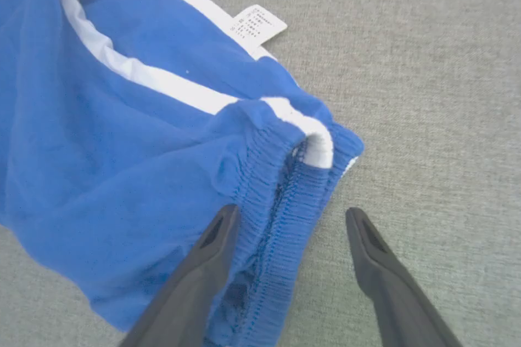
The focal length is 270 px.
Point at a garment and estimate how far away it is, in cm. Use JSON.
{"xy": [119, 124], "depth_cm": 13.3}
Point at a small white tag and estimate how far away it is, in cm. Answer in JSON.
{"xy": [256, 26], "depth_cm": 14.6}
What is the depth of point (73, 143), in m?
0.129
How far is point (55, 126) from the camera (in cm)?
12.7
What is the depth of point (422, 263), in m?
0.115
